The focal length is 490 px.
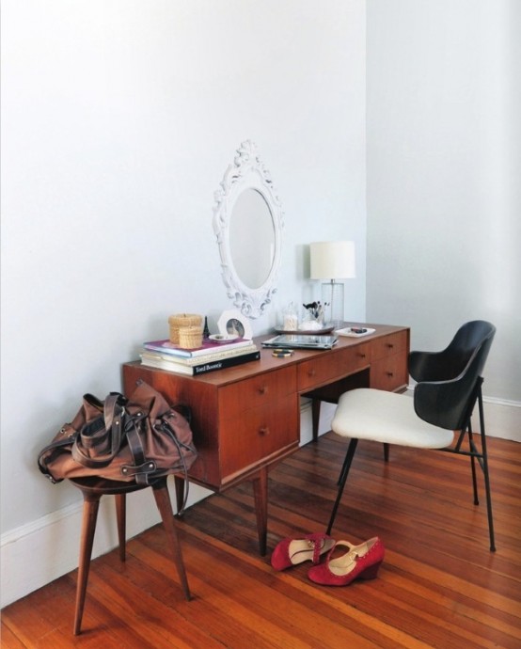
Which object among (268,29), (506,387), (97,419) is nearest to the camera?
(97,419)

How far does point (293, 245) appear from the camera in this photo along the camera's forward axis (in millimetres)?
2646

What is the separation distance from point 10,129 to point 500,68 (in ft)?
8.01

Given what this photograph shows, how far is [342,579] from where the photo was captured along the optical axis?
5.24 ft

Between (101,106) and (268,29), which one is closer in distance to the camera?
(101,106)

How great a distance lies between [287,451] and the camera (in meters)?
1.84

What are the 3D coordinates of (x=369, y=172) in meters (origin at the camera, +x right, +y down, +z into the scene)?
(0.70, -0.98, 3.19)

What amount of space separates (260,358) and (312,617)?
86cm

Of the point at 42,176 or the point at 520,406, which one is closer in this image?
the point at 42,176

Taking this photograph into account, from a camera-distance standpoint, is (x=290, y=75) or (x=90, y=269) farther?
(x=290, y=75)

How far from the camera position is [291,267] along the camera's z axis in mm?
2643

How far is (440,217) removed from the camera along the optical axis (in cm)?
293

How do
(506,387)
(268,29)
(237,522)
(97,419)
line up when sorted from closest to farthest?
(97,419) < (237,522) < (268,29) < (506,387)

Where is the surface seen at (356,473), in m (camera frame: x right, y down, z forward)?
(0.47, 0.73, 2.41)

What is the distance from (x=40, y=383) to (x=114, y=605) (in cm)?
74

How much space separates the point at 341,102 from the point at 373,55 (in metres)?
0.44

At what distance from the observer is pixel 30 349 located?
1579 millimetres

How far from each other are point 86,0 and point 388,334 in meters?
1.83

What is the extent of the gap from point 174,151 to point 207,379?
960mm

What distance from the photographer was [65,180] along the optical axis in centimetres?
163

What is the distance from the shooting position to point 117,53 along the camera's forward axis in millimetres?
1747

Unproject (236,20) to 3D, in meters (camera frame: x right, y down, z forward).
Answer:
(-0.11, -1.35, 2.20)

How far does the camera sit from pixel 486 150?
2.71 meters
